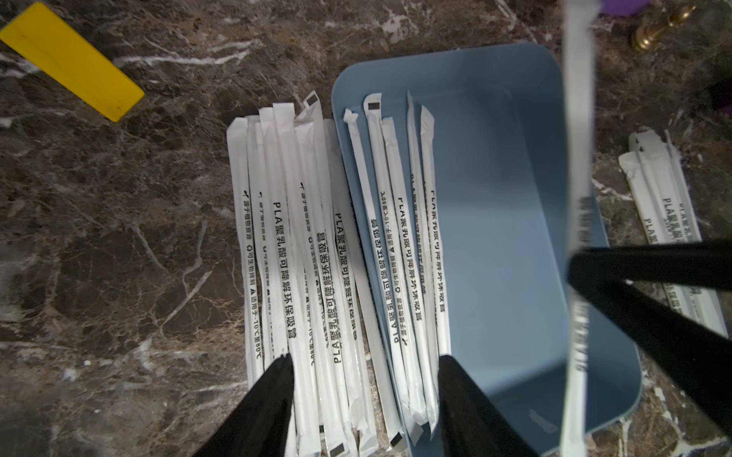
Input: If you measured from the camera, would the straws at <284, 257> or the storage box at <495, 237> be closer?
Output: straws
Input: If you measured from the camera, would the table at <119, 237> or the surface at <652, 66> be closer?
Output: table at <119, 237>
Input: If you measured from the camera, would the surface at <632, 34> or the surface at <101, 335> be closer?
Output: surface at <101, 335>
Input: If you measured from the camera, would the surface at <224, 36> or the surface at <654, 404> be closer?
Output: surface at <224, 36>
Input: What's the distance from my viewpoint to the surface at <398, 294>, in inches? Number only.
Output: 7.8
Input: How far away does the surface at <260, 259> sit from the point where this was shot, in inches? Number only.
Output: 7.4
